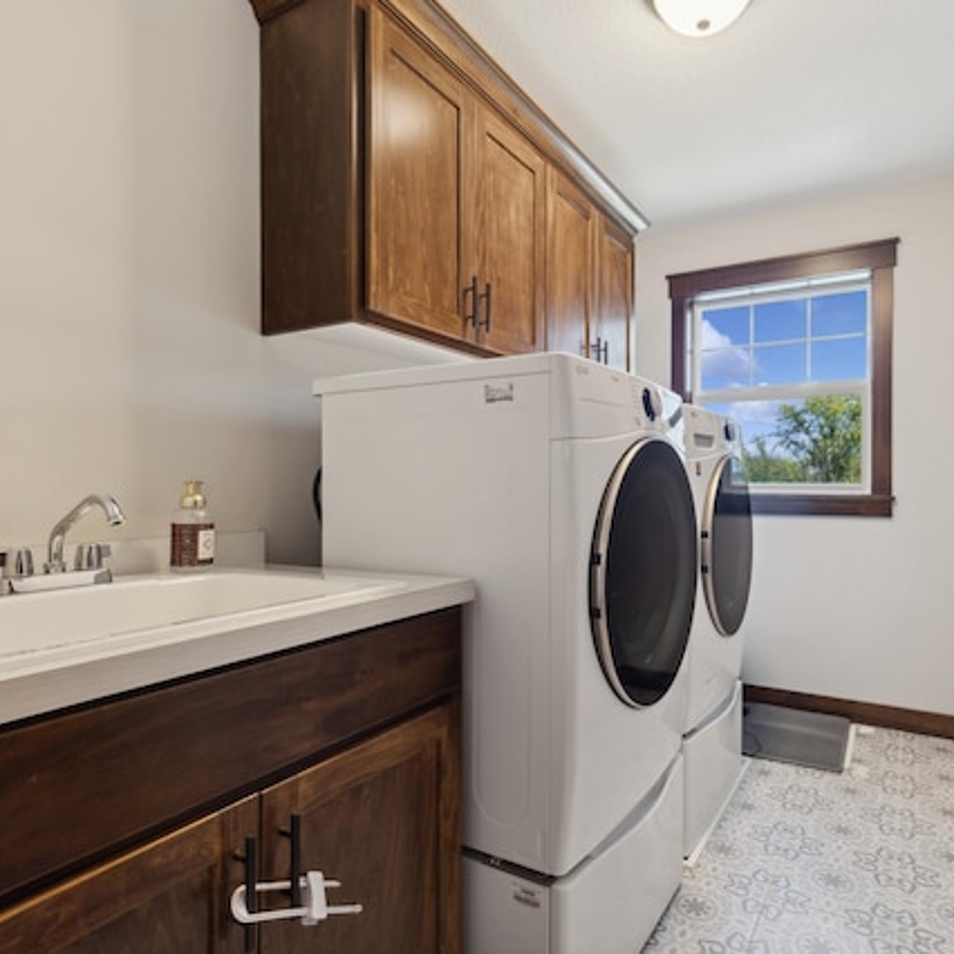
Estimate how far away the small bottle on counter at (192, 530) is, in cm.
135.5
